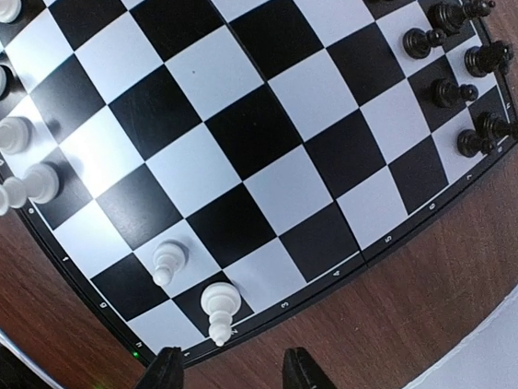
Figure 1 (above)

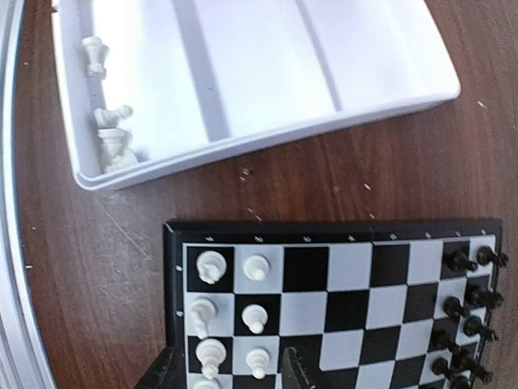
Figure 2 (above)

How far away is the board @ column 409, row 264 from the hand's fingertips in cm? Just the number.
16.8

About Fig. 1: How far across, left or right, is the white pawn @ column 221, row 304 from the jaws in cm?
0.5 to the left

